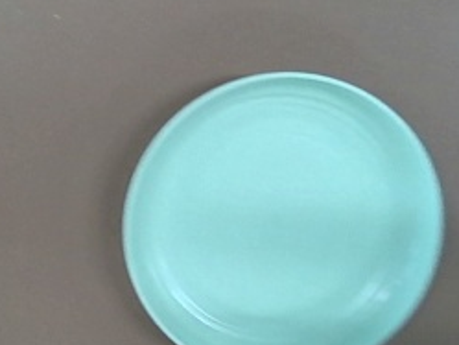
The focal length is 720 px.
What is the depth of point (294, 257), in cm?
47.0
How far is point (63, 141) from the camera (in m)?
0.46
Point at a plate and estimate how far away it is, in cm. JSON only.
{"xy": [284, 203], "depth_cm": 46.3}
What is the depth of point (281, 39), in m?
0.45
